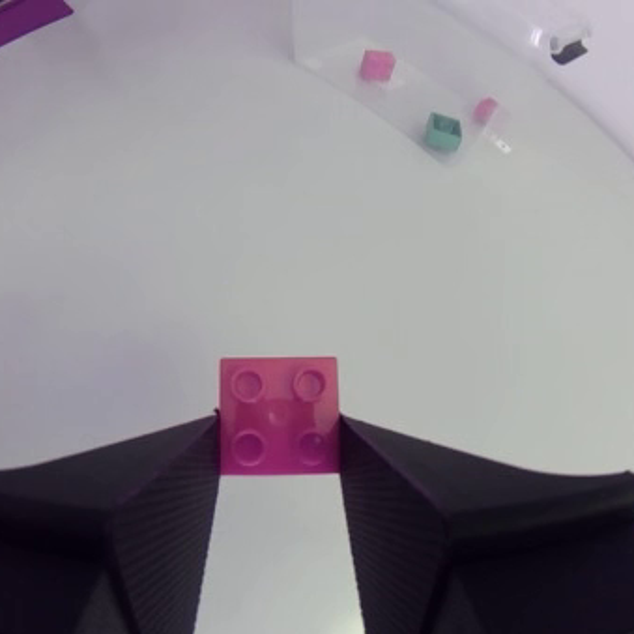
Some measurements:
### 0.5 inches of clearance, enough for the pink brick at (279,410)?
no

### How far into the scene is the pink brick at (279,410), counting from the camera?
10.7 centimeters

